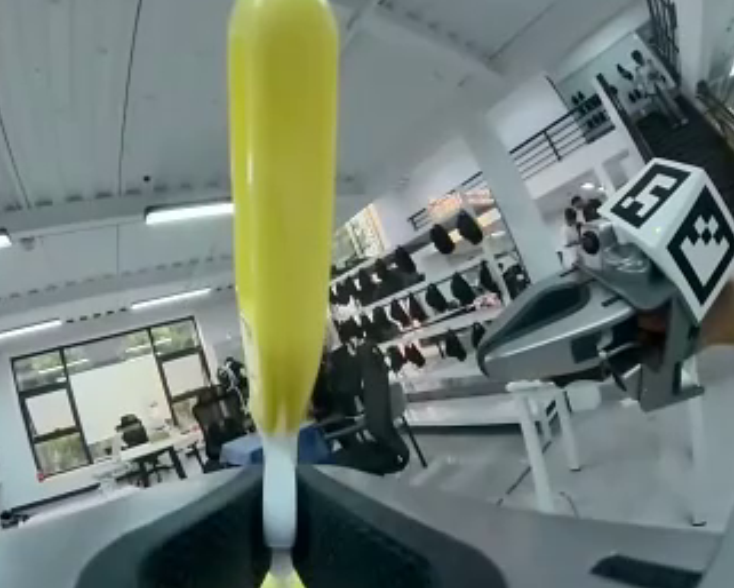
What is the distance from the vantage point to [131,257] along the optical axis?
3362 mm

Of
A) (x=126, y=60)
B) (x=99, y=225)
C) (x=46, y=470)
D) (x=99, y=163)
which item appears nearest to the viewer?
(x=126, y=60)

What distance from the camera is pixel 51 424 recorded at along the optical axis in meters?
3.327

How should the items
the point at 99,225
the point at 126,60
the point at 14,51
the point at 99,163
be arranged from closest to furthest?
the point at 14,51
the point at 126,60
the point at 99,163
the point at 99,225

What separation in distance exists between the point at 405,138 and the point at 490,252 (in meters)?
1.584

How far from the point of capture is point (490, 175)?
3.017 meters

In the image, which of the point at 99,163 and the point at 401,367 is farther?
the point at 401,367

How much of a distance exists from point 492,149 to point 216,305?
13.353ft

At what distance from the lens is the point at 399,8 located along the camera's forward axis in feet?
5.981

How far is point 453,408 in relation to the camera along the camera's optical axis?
137.56 inches

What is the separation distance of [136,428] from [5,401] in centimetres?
205.4

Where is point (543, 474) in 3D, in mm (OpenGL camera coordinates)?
(910, -869, -1602)

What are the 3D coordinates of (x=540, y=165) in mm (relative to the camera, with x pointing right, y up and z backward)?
(4128, 2912, -7836)

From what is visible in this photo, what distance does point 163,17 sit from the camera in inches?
46.72

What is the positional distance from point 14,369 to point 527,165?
10.793 m

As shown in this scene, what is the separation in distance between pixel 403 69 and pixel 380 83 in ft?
0.659

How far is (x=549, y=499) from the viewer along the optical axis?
5.201ft

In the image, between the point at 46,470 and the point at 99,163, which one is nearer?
the point at 99,163

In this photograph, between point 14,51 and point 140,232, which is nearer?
point 14,51

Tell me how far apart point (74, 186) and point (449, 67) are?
308.4cm

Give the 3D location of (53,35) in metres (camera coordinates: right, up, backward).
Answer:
(-1.305, 1.220, -0.913)

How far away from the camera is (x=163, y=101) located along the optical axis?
1680mm

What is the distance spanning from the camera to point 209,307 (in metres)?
4.718
